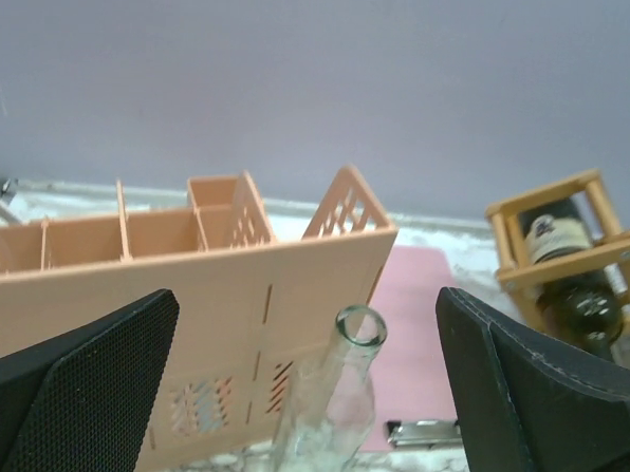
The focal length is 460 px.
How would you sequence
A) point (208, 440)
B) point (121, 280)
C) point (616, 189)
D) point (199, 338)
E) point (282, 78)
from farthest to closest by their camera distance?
1. point (616, 189)
2. point (282, 78)
3. point (208, 440)
4. point (199, 338)
5. point (121, 280)

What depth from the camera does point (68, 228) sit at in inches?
20.02

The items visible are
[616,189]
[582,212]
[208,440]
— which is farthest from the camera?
[616,189]

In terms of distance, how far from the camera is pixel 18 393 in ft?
0.24

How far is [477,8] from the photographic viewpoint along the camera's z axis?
21.81 inches

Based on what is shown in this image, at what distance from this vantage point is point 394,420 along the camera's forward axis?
482 millimetres

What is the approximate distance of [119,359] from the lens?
10.8 centimetres

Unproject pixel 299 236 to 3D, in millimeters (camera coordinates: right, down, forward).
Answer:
(-22, 0, 687)

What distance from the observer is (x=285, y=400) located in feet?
1.02

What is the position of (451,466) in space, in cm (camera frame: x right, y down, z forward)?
(14.2, 23.8, 46.3)

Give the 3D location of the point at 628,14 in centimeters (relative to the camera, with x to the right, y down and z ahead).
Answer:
(39.8, -28.2, 56.6)

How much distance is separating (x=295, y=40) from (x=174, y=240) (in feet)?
0.95

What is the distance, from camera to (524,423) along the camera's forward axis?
87 millimetres

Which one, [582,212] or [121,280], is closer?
[121,280]

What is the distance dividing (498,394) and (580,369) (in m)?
0.02

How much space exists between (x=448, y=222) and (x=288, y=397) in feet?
1.79

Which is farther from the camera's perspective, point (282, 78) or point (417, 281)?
point (417, 281)

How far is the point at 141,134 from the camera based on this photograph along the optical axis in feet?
2.14

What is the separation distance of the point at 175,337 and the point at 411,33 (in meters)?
0.48

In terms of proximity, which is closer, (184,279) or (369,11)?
(184,279)

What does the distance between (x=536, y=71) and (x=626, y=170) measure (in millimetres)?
275

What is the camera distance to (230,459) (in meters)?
0.43

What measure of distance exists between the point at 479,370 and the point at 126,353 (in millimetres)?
86
